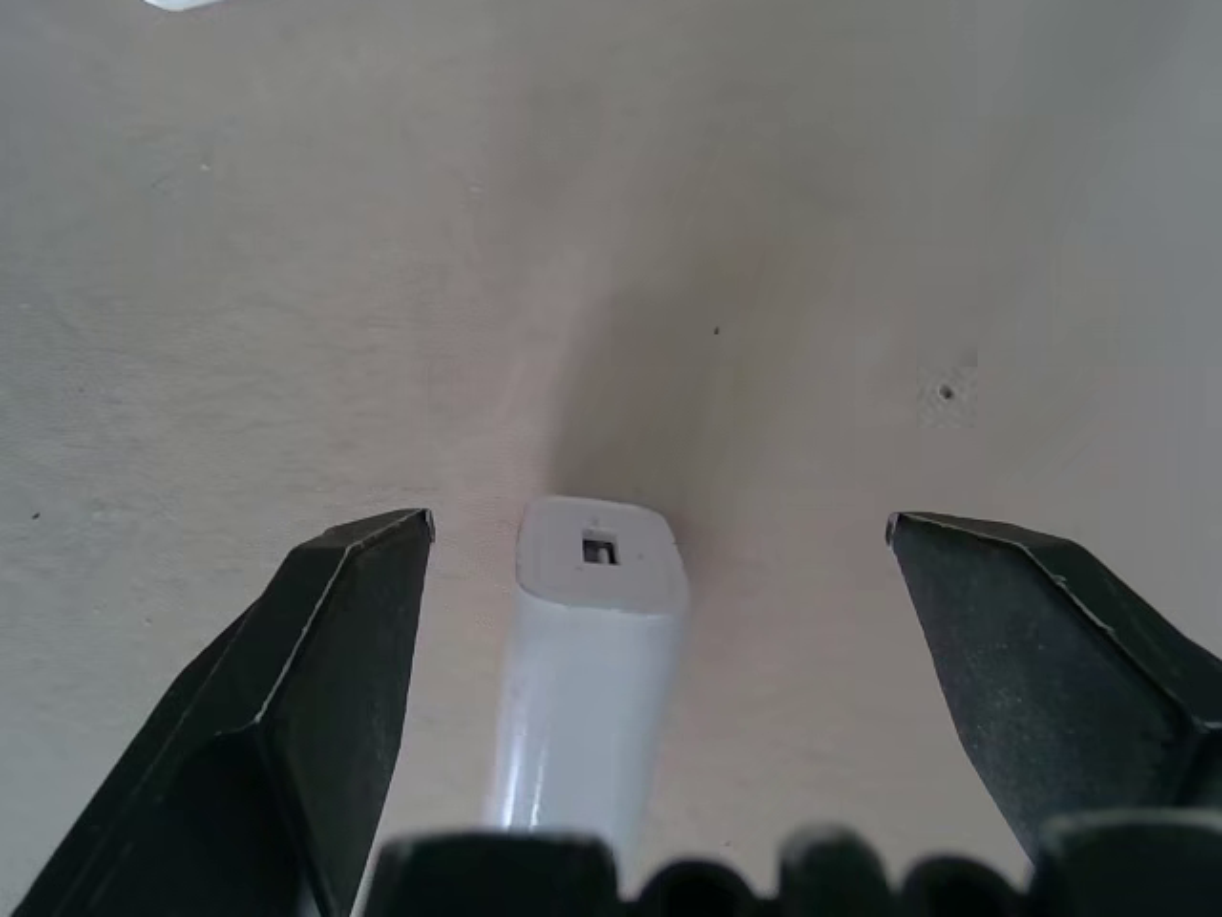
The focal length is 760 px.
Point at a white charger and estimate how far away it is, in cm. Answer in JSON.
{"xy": [596, 635], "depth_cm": 10.5}
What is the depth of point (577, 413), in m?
0.13
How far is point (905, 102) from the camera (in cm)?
12.0
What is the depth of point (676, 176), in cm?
12.0
